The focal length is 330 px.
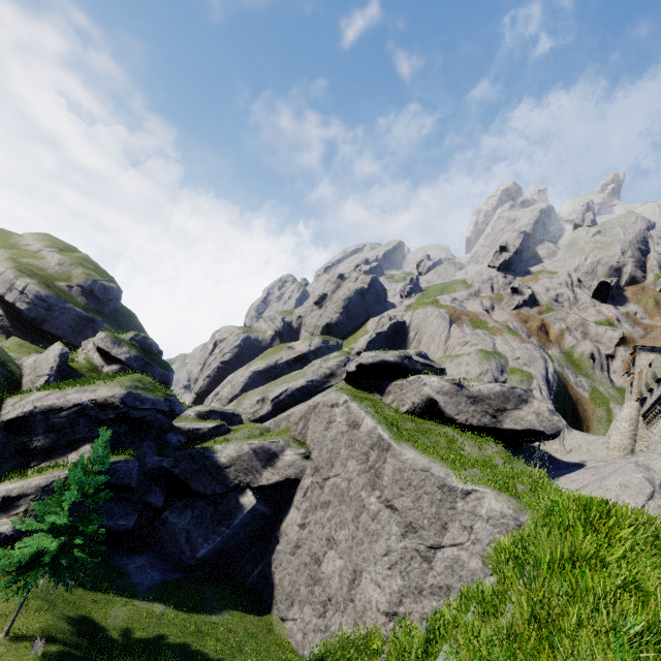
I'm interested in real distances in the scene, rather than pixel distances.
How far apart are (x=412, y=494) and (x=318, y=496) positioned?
9.81m

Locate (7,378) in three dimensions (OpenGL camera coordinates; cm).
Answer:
(-2722, -405, -2788)

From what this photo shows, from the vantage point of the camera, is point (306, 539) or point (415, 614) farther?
point (306, 539)

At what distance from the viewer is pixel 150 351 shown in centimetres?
3819

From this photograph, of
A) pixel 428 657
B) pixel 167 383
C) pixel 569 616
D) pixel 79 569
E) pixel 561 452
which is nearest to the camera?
pixel 569 616

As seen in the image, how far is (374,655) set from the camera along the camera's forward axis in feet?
53.1

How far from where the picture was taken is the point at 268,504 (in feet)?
100

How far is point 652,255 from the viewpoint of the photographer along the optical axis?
254 feet

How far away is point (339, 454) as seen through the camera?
27047 mm

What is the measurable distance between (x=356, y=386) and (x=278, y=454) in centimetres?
1035

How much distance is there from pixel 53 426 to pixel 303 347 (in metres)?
43.1

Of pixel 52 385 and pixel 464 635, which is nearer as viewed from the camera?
pixel 464 635

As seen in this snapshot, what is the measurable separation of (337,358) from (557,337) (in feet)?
134

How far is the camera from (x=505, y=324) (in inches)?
2285

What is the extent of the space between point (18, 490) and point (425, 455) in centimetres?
2708

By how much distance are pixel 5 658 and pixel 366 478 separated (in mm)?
20340

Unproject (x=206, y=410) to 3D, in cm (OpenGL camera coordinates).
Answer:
(-1326, -853, -3522)

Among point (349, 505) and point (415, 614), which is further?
point (349, 505)

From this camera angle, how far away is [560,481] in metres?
28.3

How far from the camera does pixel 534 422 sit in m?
29.3

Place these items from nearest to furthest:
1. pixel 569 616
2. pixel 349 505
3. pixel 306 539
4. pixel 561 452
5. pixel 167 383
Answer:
pixel 569 616 < pixel 349 505 < pixel 306 539 < pixel 561 452 < pixel 167 383

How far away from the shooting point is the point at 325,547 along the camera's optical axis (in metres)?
24.8

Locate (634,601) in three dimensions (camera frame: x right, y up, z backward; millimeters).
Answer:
(4871, -4342, -5293)
